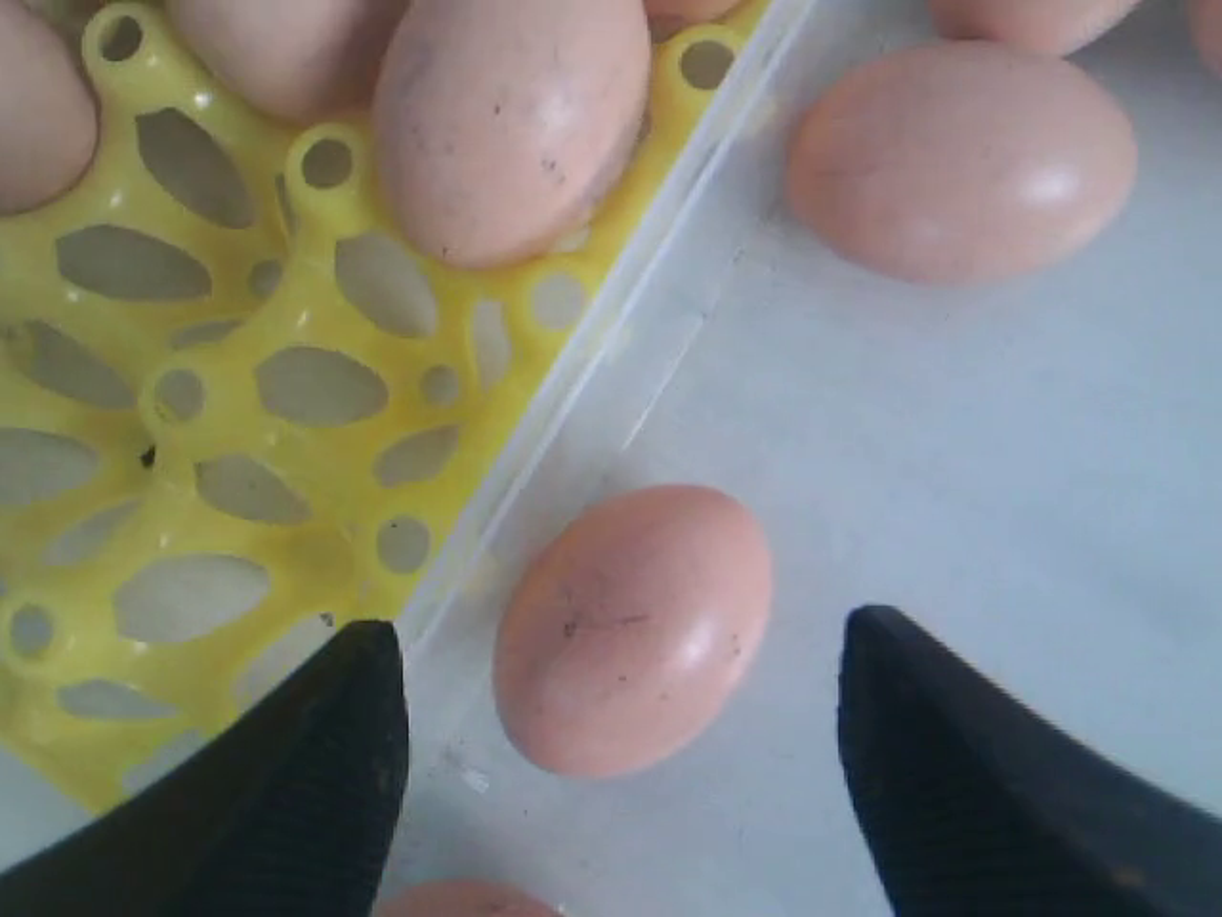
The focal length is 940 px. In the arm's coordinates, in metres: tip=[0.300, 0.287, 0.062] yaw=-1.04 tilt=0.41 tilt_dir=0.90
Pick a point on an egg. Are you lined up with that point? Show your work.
Egg: pixel (634, 627)
Spot straight below the gripper: (646, 632)
Gap right in the image: about -0.002 m
Gap up in the image: about 0.001 m
Image right, in the arm's axes = (cos(yaw), sin(yaw)) = (cos(-1.04), sin(-1.04)) = (0.506, -0.862)
Image up, in the arm's axes = (-sin(yaw), cos(yaw)) = (0.862, 0.506)
Move = gap right * image right + gap up * image up = -0.002 * (0.506, -0.862) + 0.001 * (0.862, 0.506) = (0.000, 0.002) m
New position = tip + move = (0.300, 0.287) + (0.000, 0.002) = (0.300, 0.289) m
Distance to move = sqrt(0.000^2 + 0.002^2) = 0.002 m
Lined up (within 0.02 m)? 0.002 < 0.02, so yes
